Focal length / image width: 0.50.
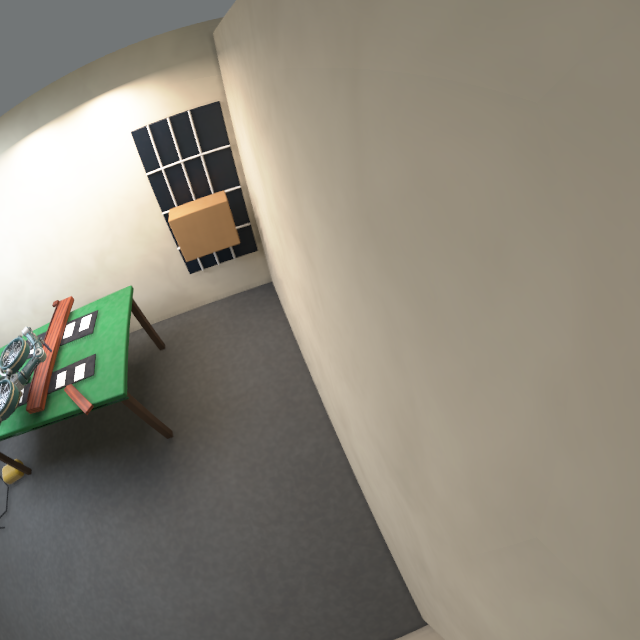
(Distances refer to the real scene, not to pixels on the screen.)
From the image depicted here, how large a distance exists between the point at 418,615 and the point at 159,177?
10.818 ft

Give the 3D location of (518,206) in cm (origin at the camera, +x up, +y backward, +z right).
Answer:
(7.7, -18.1, 13.5)

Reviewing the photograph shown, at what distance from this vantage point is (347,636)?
1172mm

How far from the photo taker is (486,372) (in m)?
0.28

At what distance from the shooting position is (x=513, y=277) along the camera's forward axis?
21.1 centimetres

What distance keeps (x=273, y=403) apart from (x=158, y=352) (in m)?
1.24

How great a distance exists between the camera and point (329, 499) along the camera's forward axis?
1761 mm

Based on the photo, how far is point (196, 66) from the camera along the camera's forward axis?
152.2cm

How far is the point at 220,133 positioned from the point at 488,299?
2282 mm

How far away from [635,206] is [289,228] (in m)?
1.07

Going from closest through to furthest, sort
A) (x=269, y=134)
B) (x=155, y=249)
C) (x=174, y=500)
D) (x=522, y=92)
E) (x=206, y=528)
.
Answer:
1. (x=522, y=92)
2. (x=269, y=134)
3. (x=206, y=528)
4. (x=174, y=500)
5. (x=155, y=249)

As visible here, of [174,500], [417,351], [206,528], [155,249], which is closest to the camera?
[417,351]

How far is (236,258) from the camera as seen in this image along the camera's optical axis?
275.4cm

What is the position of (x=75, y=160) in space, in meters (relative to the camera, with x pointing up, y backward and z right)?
(1.118, -1.596, -1.714)

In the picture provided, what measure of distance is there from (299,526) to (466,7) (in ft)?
6.98

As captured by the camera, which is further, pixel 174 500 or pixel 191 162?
pixel 191 162

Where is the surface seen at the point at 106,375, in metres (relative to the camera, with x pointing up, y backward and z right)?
(-0.338, -1.637, -1.299)

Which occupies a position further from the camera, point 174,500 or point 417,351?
point 174,500

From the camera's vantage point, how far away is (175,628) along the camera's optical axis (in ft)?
3.89

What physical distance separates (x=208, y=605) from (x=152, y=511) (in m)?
0.75

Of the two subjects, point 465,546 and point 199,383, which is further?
point 199,383

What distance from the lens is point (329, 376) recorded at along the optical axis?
1402 mm

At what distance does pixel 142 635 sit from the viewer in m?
1.11
